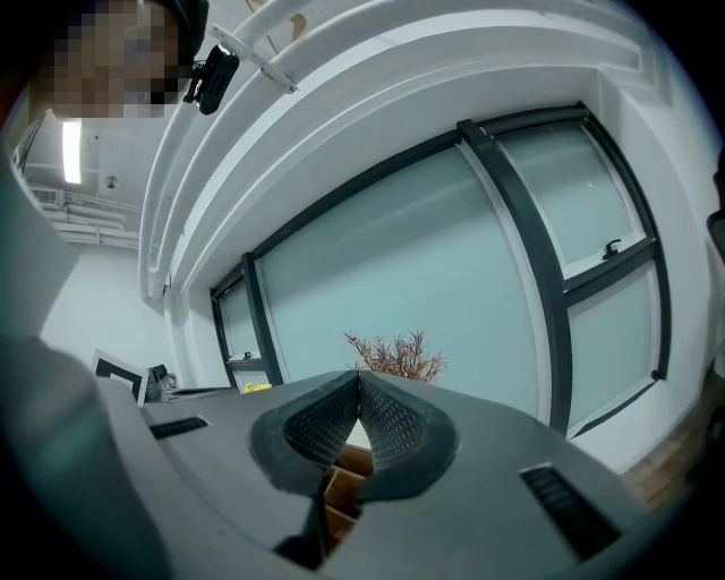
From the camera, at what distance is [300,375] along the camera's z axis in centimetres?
107.3

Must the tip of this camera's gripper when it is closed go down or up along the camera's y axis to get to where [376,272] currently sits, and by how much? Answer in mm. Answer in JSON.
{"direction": "up", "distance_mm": 134}

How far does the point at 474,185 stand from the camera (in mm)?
631

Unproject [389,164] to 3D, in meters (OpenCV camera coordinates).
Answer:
(0.137, -0.620, 0.741)

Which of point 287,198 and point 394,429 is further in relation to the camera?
point 287,198

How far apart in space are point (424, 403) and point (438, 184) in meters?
0.903

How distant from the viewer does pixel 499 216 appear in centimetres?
59.0

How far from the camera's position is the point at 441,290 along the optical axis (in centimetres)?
70.9

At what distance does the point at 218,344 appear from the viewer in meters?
1.461

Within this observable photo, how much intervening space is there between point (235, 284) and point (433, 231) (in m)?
1.654

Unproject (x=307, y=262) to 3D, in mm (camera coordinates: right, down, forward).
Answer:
(-336, -165, 1027)

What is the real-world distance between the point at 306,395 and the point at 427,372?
36.4 cm

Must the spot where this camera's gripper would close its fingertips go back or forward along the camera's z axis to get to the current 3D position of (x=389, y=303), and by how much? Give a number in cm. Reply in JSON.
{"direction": "forward", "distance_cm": 70.5}

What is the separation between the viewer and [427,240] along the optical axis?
2.401 ft

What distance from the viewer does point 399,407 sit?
6.9cm

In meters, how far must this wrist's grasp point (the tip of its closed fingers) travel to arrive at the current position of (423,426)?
0.061

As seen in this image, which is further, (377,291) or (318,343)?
(318,343)

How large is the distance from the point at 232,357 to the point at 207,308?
0.594 m

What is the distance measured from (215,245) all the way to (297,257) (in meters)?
0.600

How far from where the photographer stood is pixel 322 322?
0.981m

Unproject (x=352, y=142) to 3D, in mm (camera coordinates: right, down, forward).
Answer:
(-38, -630, 603)

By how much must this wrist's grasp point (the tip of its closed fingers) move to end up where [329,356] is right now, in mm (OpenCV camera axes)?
(-187, 347, 858)

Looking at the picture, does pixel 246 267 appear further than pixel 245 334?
No

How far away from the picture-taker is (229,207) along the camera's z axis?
915 millimetres

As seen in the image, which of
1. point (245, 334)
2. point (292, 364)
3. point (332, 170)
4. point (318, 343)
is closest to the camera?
point (332, 170)

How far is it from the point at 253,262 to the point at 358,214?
93.5cm

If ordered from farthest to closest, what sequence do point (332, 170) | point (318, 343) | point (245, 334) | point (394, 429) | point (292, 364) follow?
point (245, 334) > point (292, 364) > point (318, 343) > point (332, 170) > point (394, 429)
